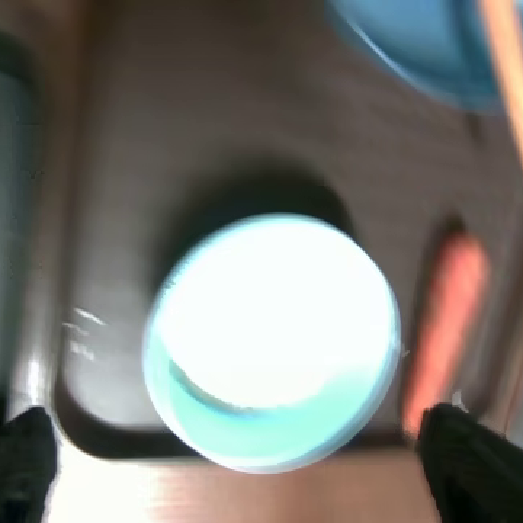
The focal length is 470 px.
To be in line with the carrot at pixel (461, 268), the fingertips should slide 131 mm right.
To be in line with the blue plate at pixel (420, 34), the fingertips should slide 100 mm right.
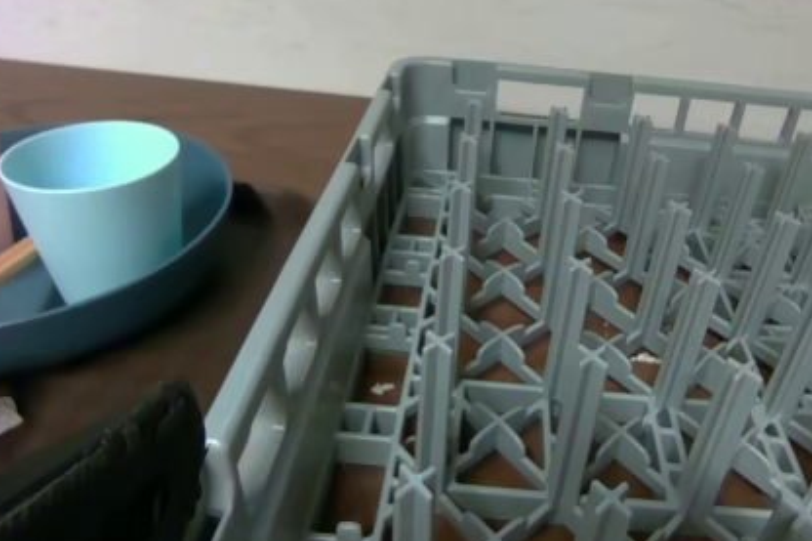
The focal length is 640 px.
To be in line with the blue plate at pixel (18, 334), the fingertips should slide 201 mm left.
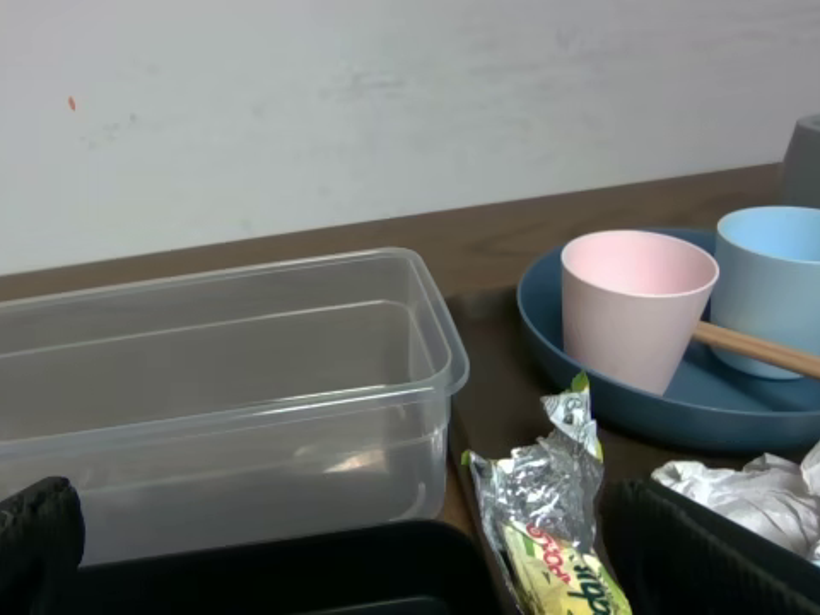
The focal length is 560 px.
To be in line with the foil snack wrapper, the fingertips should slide 96 mm right.
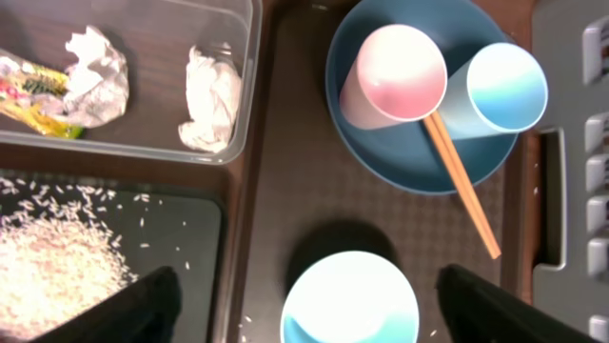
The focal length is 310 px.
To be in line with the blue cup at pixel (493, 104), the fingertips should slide 182 mm right.
